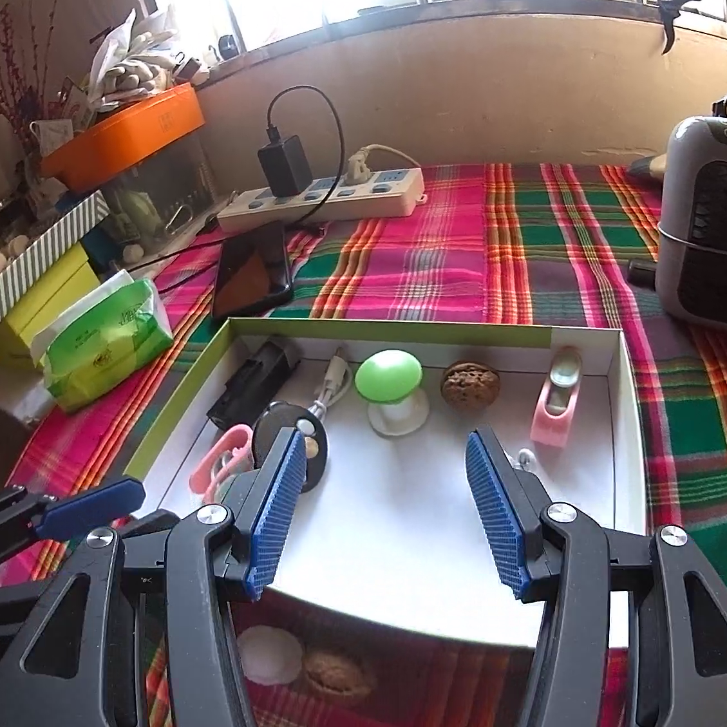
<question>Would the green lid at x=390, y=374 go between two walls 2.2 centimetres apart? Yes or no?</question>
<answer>no</answer>
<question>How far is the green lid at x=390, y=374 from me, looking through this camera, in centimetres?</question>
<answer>19.2 centimetres</answer>
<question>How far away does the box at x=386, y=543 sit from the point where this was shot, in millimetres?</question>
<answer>160 millimetres</answer>
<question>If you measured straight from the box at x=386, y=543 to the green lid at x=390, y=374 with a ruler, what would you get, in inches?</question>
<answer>3.2 inches</answer>
